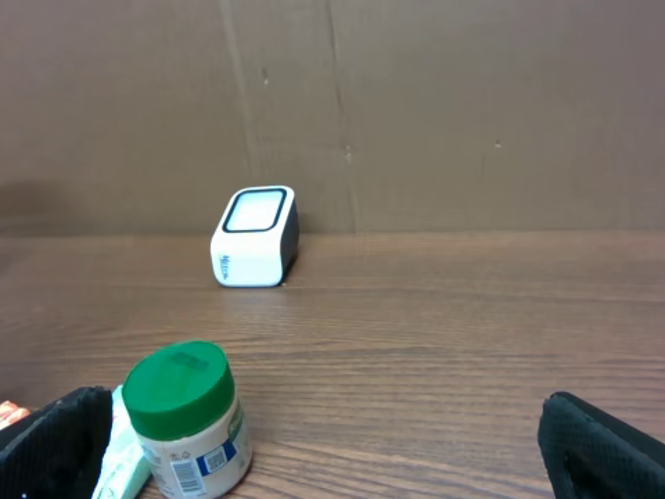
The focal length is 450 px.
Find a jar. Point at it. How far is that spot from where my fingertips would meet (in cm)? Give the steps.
Where the fingertips would meet: pixel (326, 413), depth: about 9.5 cm
Jar: pixel (179, 390), depth: about 26.7 cm
Ahead = object depth - fingertip depth = 26.7 - 9.5 = 17.2 cm
Right of the fingertips: about -8.8 cm
Down from the fingertips: about 5.0 cm
Total distance = sqrt(ahead^2 + right^2 + down^2) = sqrt(17.2^2 + (-8.8)^2 + 5.0^2) = 20.0 cm
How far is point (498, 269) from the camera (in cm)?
50.5
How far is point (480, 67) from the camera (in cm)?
51.9
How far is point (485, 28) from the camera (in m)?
0.500
